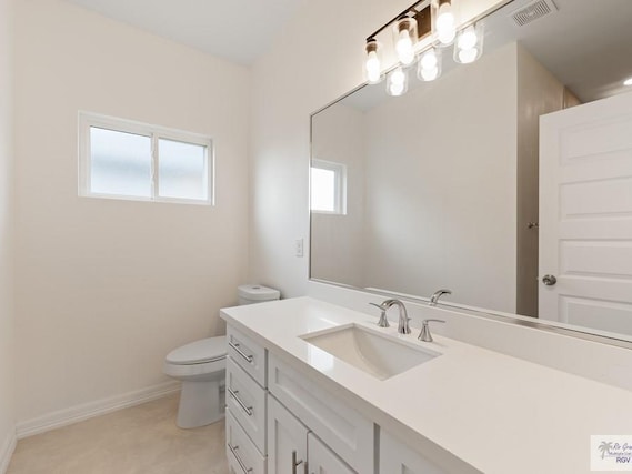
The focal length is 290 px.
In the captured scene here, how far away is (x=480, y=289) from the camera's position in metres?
1.01

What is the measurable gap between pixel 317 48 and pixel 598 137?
150 cm

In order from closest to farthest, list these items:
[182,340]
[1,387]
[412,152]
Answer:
[412,152], [1,387], [182,340]

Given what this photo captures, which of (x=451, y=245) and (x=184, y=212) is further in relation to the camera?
(x=184, y=212)

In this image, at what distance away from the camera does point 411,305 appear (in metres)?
1.17

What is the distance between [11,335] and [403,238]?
223 cm

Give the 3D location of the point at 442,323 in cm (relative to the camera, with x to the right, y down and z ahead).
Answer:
(46, 32, 106)

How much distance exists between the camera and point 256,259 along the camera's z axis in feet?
8.03

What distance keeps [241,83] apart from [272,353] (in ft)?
7.64

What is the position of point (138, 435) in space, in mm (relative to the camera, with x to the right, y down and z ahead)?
(-1057, 1183, 1743)

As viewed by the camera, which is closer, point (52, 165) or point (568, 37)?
point (568, 37)

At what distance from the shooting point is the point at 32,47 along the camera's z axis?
174cm

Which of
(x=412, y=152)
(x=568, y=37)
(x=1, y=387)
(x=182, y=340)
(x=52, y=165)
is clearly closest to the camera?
(x=568, y=37)

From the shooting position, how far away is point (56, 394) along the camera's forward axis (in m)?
1.83

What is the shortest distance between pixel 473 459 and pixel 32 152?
2.46 metres

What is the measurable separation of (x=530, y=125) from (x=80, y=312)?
2538mm

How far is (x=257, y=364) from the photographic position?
3.72 feet

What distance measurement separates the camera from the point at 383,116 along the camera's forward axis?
1.37 meters

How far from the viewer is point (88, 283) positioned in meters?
1.91

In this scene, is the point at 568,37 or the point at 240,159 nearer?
the point at 568,37

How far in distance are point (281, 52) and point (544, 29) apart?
169 cm

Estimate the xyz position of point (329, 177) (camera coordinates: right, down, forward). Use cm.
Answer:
(8, -35, 168)

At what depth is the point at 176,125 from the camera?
2.21m
